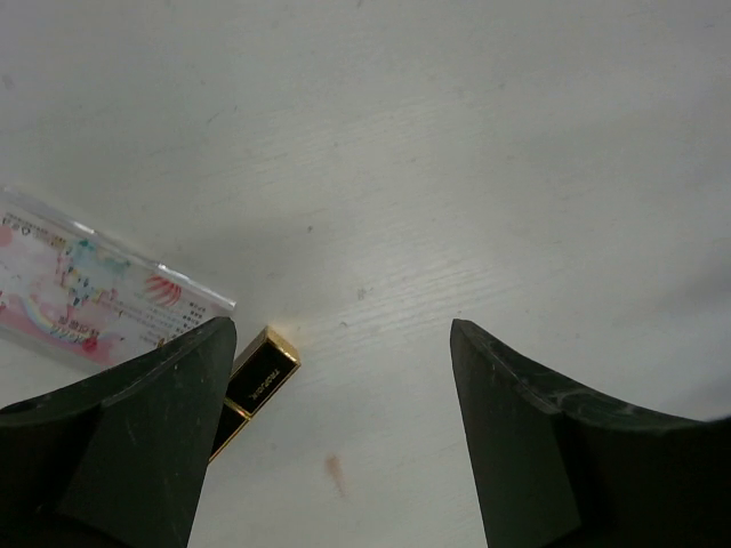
### Next, the distance between the point at (506, 494) and the point at (300, 376). I need it in inches. No need to be exact. Answer in JSON.
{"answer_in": 7}

### I need to know which is nearer the camera, the point at (552, 510) or the point at (200, 264). Answer in JSON.
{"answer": "point at (552, 510)"}

### does the point at (250, 212) sit closer to the lens than the point at (506, 494) does
Answer in JSON.
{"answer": false}

### What is the depth value of the point at (519, 201)? I need it in inches. No need to be exact. Answer in JSON.
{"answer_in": 10}

